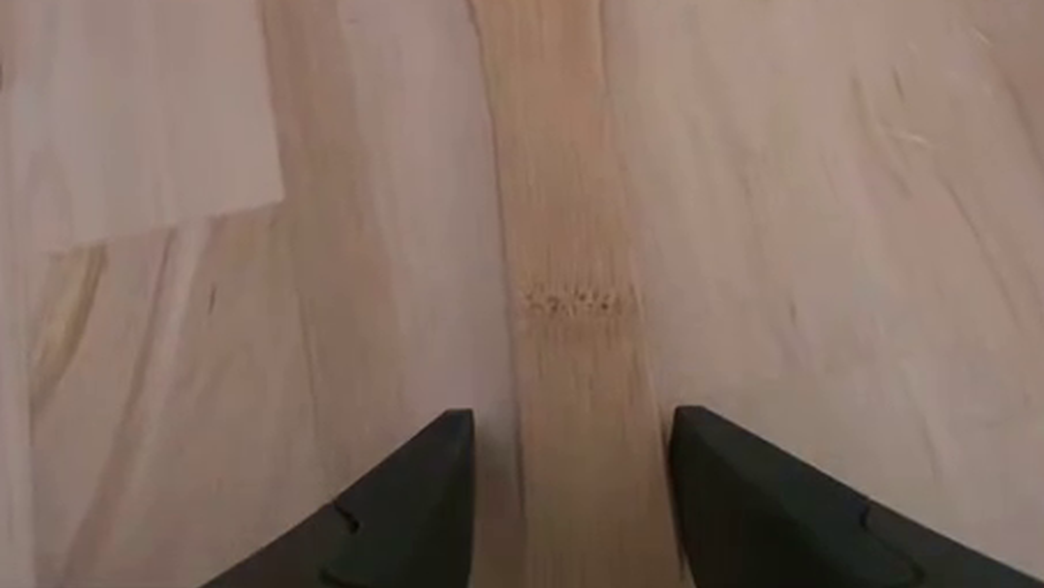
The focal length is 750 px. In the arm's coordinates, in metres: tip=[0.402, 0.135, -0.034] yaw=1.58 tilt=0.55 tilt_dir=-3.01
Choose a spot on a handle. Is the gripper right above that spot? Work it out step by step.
Handle: pixel (568, 307)
Where the gripper would land: (586, 438)
Gap right in the image: about -0.003 m
Gap up in the image: about 0.019 m
Image right, in the arm's axes = (cos(yaw), sin(yaw)) = (cos(1.58), sin(1.58)) = (-0.009, 1.000)
Image up, in the arm's axes = (-sin(yaw), cos(yaw)) = (-1.000, -0.009)
Move = gap right * image right + gap up * image up = -0.003 * (-0.009, 1.000) + 0.019 * (-1.000, -0.009) = (-0.019, -0.003) m
New position = tip + move = (0.402, 0.135) + (-0.019, -0.003) = (0.383, 0.132) m
Distance to move = sqrt((-0.019)^2 + (-0.003)^2) = 0.019 m
Lined up (within 0.02 m)? 0.019 < 0.02, so yes
